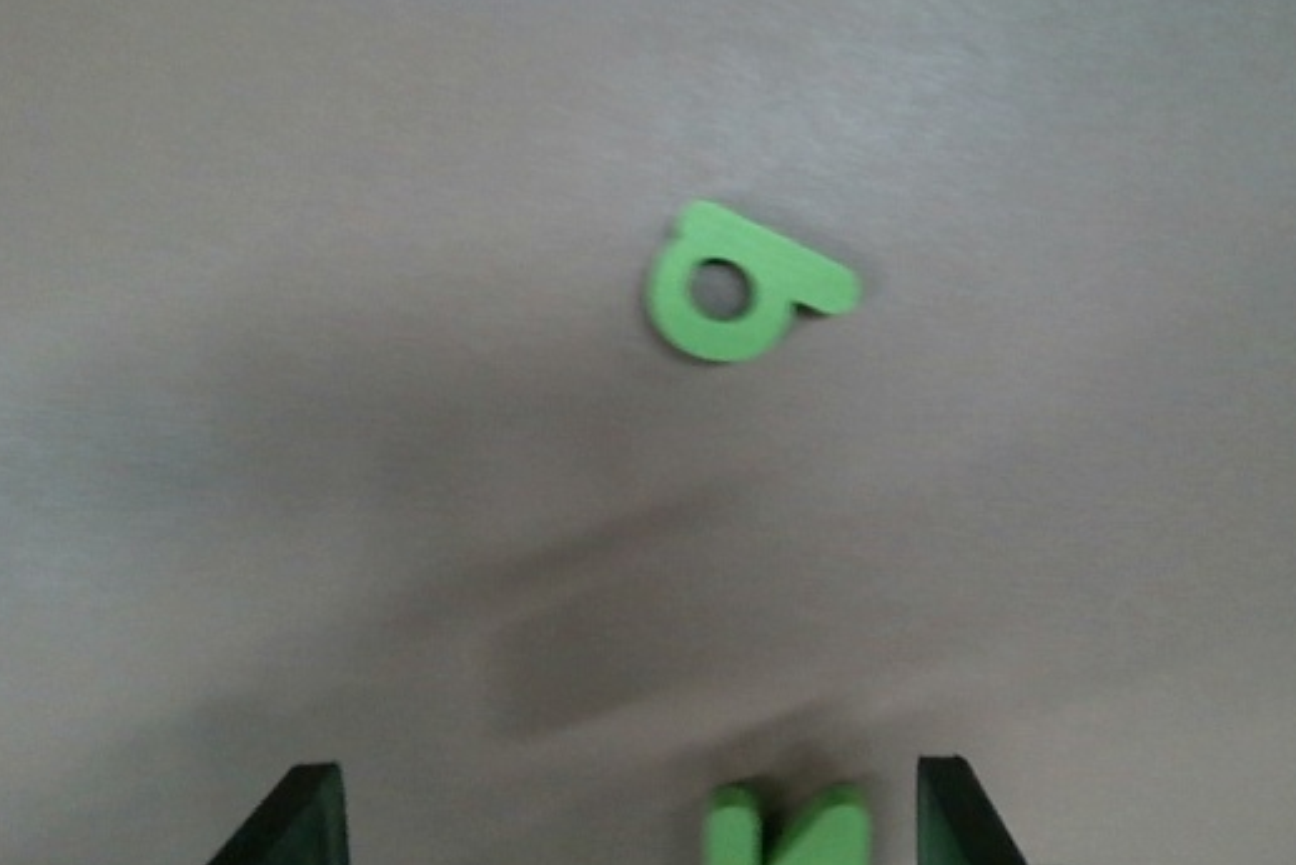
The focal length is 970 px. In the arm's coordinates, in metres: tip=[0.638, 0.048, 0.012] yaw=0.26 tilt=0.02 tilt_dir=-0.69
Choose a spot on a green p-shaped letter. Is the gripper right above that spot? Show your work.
Green p-shaped letter: at (788, 277)
Spot straight below the gripper: (636, 731)
Error right in the picture ≈ 0.027 m
Error up in the picture ≈ 0.083 m
Picture right, in the arm's axes = (cos(yaw), sin(yaw)) = (cos(0.26), sin(0.26)) = (0.966, 0.257)
Picture up, in the arm's axes = (-sin(yaw), cos(yaw)) = (-0.257, 0.966)
Move = error right * picture right + error up * picture up = 0.027 * (0.966, 0.257) + 0.083 * (-0.257, 0.966) = (0.005, 0.087) m
New position = tip + move = (0.638, 0.048) + (0.005, 0.087) = (0.643, 0.135) m
Distance to move = sqrt(0.005^2 + 0.087^2) = 0.087 m
Lined up (within 0.02 m)? 0.087 >= 0.02, so no
